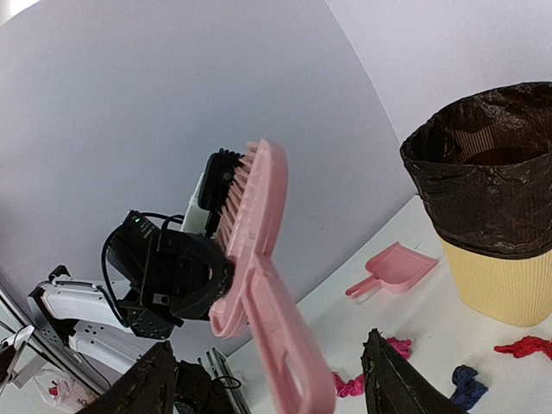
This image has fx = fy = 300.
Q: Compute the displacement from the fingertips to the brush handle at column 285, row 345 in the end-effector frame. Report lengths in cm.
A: right: 0.6 cm / up: 0.1 cm / forward: 0.5 cm
